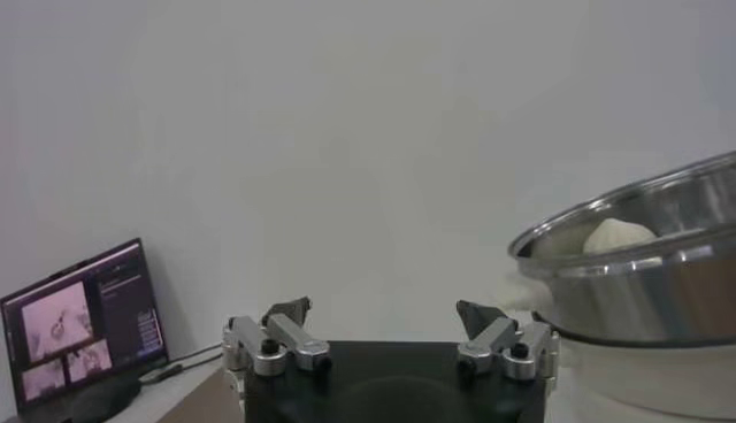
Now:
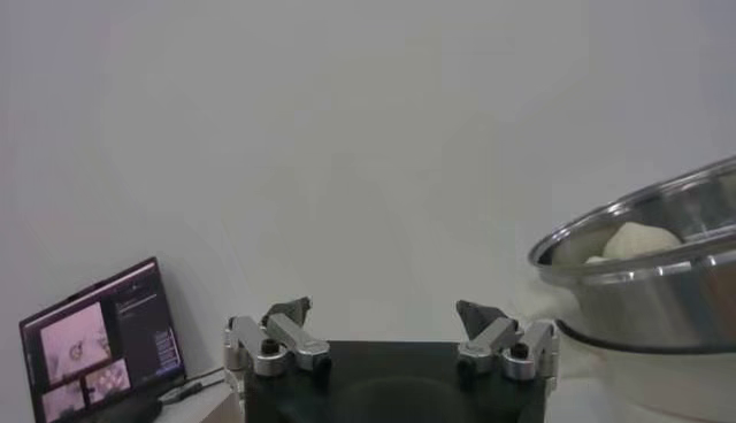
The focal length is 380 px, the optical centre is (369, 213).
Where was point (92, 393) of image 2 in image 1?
[73, 372]
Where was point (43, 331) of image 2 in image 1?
[24, 309]
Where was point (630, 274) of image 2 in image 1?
[605, 267]
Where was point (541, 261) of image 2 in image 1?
[520, 254]
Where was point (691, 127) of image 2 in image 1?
[678, 126]
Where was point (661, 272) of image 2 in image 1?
[634, 267]
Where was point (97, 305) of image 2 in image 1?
[79, 284]
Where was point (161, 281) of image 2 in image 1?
[145, 262]
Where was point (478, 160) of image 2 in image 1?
[467, 152]
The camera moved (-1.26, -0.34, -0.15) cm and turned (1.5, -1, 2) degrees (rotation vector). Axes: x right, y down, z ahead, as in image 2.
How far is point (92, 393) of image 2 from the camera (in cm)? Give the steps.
In image 1: (73, 372)
Lens distortion: small
Without the rotation = (73, 372) rotated by (-1.5, 1, -2) degrees = (86, 392)
Disparity in x = 86 - 92 = -6 px, too small to triangulate
Estimated depth ≈ 83.4 cm
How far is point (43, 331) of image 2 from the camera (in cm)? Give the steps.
In image 1: (24, 309)
Lens distortion: small
Without the rotation = (24, 309) rotated by (-1.5, 1, -2) degrees = (37, 330)
Disparity in x = 37 - 43 = -6 px, too small to triangulate
Estimated depth ≈ 88.4 cm
